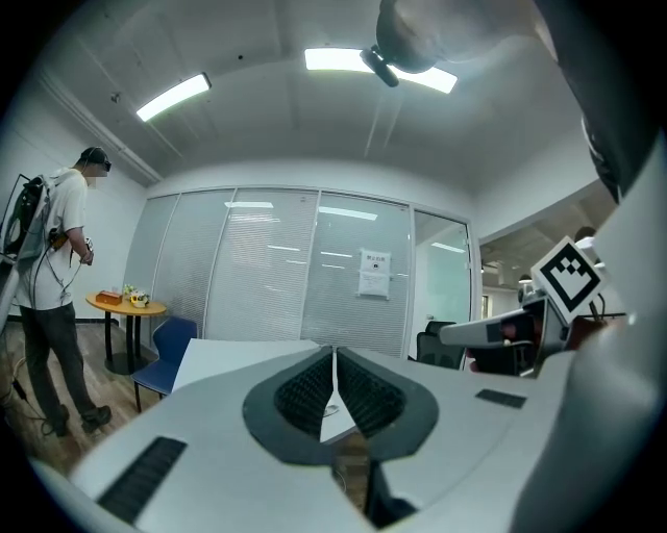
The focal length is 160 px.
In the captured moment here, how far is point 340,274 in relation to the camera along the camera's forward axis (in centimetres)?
168.8

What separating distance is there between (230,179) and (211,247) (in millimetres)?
1100

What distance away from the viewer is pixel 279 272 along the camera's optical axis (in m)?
1.689

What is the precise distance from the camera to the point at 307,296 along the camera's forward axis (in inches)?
64.51

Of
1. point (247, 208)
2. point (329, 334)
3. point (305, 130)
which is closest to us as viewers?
point (329, 334)

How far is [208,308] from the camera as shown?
63.07 inches

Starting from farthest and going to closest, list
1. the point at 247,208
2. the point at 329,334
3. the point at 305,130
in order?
the point at 305,130 → the point at 247,208 → the point at 329,334

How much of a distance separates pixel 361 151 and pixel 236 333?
2.952 meters

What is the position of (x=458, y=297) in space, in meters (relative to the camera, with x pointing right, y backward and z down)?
(1.642, -1.749, 0.398)

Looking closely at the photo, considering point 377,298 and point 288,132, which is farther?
point 288,132

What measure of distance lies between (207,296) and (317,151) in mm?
2494

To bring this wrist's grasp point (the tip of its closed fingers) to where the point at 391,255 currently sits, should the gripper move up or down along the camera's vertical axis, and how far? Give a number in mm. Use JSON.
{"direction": "up", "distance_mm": 188}

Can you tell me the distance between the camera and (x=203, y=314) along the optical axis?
1583 millimetres

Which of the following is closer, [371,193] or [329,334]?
[329,334]

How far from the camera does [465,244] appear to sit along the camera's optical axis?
187.7cm

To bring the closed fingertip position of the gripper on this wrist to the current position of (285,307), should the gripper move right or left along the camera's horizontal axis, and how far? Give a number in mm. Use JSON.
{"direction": "left", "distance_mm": 531}

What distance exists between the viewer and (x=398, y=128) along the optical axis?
1920 mm

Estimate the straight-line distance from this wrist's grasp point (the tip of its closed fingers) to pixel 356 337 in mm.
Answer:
1635

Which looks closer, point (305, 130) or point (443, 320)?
point (443, 320)

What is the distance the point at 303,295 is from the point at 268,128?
2.974 m

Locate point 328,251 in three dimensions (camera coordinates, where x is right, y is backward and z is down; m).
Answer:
(-0.056, -1.730, -0.176)

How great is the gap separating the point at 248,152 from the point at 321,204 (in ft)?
5.613

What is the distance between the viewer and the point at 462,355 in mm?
1173

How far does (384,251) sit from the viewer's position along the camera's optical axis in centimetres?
174.4

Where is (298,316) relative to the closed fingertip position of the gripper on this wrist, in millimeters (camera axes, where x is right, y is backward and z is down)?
(-381, -1490, 475)

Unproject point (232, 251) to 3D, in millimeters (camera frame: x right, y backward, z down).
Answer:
(-1239, -1734, -195)

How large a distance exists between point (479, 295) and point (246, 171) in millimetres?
3773
